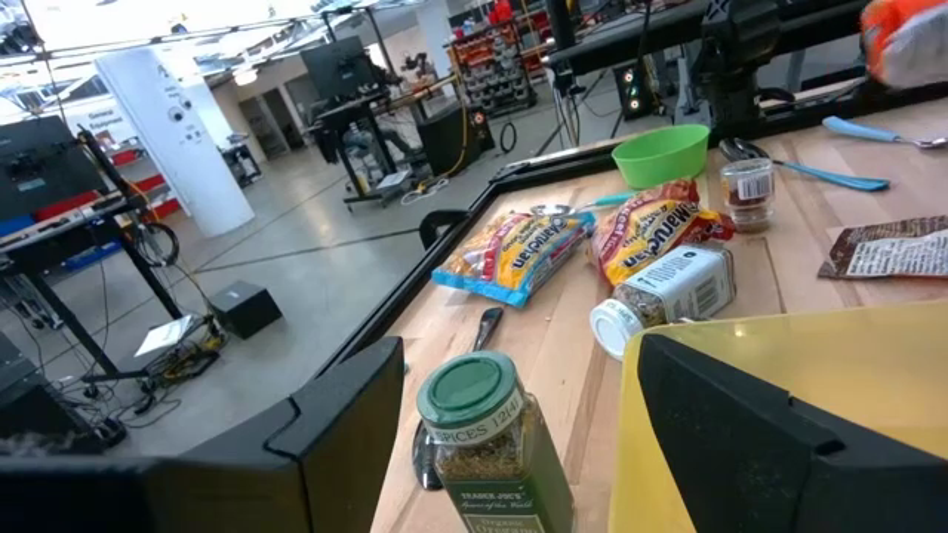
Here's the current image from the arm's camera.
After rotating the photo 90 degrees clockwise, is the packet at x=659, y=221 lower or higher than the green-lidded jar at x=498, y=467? lower
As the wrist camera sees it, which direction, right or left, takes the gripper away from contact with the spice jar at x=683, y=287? left
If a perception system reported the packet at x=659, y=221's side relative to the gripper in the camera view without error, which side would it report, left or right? right
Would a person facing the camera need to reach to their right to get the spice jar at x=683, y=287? no
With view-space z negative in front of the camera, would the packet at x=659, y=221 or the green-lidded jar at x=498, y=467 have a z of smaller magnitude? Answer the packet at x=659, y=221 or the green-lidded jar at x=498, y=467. the green-lidded jar
